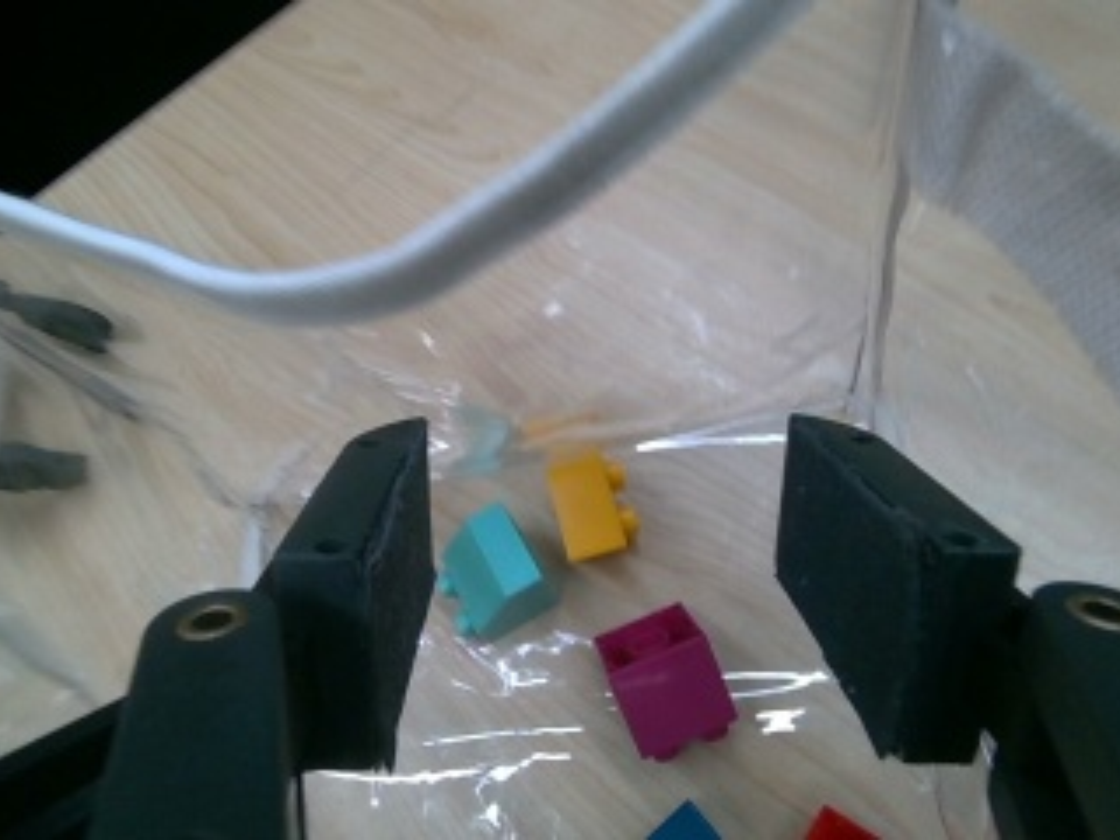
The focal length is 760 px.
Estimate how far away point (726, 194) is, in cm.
33.5
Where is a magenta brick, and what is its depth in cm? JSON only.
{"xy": [666, 680], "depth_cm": 22.2}
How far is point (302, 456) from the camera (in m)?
0.314
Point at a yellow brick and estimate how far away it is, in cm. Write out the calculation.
Location: (589, 509)
Opposite edges: (577, 449), (606, 553)
Span in pixels = √((606 − 577)² + (553 − 449)²) = 108 px
Real span ≈ 3.5 cm
Depth = focal length × real span / span in pixels = 760 × 3.5 / 108 = 24.6 cm
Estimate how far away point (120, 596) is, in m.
0.301
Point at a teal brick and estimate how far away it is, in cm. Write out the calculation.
Location: (502, 568)
Opposite edges: (459, 530), (517, 626)
Span in pixels = √((517 − 459)² + (626 − 530)²) = 112 px
Real span ≈ 3.8 cm
Depth = focal length × real span / span in pixels = 760 × 3.8 / 112 = 25.8 cm
